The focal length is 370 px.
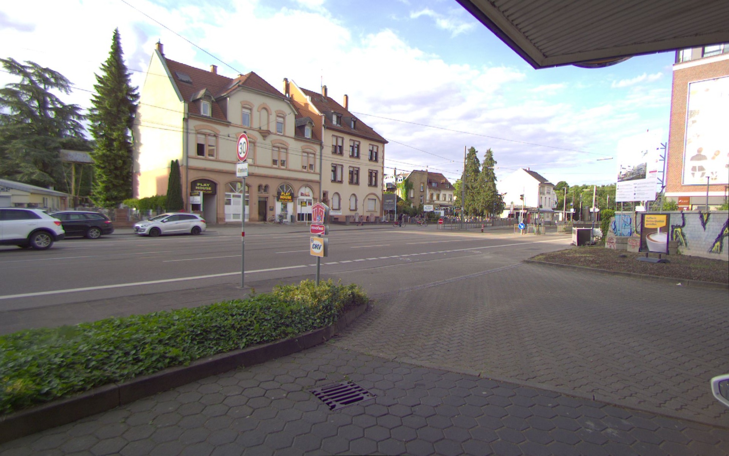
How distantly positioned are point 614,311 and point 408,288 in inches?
158

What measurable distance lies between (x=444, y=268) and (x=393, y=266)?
1.65 meters

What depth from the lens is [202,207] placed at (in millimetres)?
36932

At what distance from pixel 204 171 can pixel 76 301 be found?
29.8 metres

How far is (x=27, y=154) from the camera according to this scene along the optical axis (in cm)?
5792

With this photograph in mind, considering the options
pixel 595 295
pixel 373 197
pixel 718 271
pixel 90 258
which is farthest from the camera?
pixel 373 197

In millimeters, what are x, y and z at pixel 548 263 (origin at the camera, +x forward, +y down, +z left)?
(12563, 1058, -6090)

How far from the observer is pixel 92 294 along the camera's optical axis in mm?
7628

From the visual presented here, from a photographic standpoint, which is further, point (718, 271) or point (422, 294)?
point (718, 271)

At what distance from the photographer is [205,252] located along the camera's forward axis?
558 inches

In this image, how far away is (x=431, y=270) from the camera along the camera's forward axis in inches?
458

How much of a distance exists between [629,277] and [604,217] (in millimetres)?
14883

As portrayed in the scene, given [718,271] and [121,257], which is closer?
[718,271]

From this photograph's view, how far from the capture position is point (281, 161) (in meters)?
43.0

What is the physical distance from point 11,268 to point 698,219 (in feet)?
76.4

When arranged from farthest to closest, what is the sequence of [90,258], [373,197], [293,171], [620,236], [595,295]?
[373,197], [293,171], [620,236], [90,258], [595,295]

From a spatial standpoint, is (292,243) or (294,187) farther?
(294,187)

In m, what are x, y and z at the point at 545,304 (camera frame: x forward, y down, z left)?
(6.96, 1.31, -3.32)

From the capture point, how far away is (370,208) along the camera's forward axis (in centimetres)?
5227

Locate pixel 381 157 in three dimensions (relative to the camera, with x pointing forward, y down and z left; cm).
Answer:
(5340, -1006, -198)

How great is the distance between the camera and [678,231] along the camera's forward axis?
1615cm

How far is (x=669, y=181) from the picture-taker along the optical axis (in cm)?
3285

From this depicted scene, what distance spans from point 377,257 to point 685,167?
32.8m
